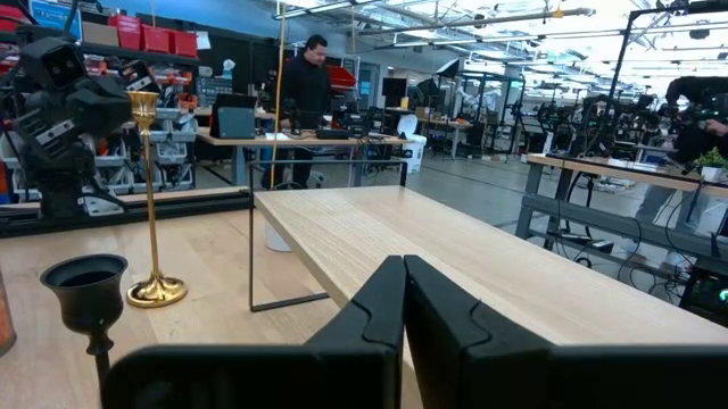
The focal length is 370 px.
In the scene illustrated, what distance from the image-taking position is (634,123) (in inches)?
98.95

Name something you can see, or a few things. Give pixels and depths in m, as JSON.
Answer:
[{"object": "black holder", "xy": [87, 283], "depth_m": 0.176}]

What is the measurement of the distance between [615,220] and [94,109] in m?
2.577

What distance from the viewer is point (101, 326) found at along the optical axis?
17.2 centimetres

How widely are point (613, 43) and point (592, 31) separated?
0.321 meters

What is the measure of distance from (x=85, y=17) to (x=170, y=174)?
862mm

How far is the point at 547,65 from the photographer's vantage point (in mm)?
4740

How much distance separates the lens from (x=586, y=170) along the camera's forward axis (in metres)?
2.184

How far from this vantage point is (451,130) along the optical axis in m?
5.542

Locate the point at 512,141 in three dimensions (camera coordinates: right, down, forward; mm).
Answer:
(2183, -966, 5458)

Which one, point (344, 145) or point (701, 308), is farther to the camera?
point (344, 145)

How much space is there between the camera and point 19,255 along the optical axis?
1.685ft

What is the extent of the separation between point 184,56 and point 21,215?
1.783 metres

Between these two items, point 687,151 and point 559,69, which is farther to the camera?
point 559,69

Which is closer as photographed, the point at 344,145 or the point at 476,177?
the point at 344,145

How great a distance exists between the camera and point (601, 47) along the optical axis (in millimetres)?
4280

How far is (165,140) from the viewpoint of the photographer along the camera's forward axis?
6.794 ft

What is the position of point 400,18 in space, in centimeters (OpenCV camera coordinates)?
(45.5, -242.2, 472.3)
